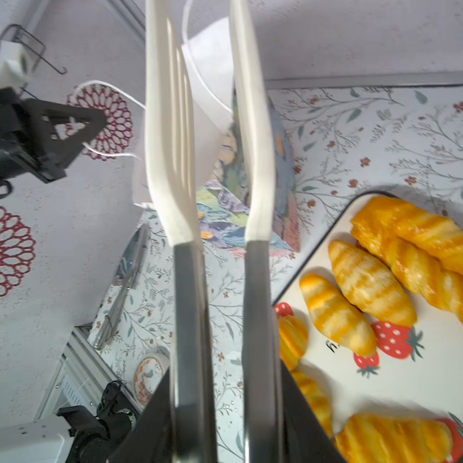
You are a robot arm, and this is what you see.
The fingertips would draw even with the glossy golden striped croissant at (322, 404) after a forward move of 14.9 centimetres.
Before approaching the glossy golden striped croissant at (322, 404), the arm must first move 12.4 centimetres to the right and 26.4 centimetres down.
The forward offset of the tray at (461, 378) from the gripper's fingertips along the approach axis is 14.2 centimetres.
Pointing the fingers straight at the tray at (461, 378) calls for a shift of 27.9 centimetres to the right and 20.4 centimetres down.
